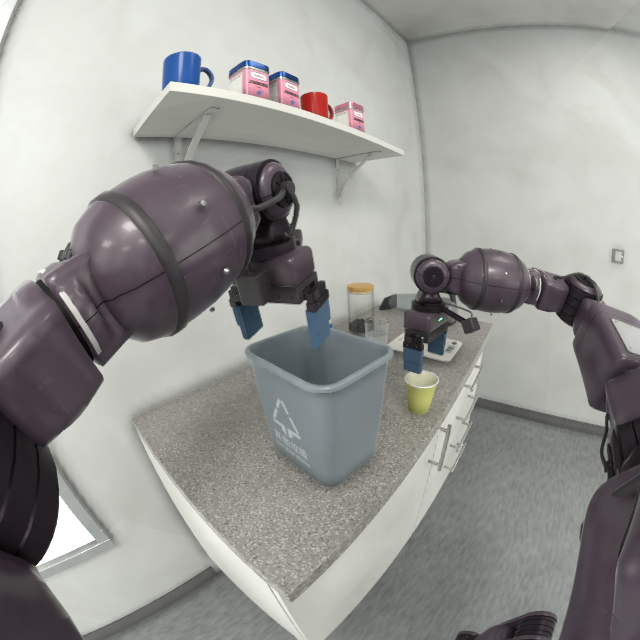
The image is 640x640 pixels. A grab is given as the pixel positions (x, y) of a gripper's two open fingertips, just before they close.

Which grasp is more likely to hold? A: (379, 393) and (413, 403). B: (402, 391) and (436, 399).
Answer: B

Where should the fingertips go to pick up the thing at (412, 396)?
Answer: [[399, 394], [439, 398]]

